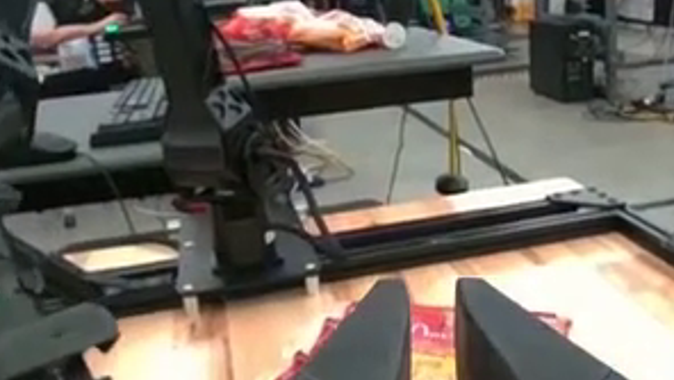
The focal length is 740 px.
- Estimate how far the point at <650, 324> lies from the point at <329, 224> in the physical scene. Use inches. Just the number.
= 13.4
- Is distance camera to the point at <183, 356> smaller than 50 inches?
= Yes.
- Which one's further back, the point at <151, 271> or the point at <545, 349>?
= point at <151, 271>
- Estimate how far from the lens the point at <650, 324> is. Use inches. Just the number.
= 21.7
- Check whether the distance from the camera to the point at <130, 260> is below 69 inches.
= Yes.
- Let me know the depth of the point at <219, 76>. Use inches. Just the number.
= 24.3
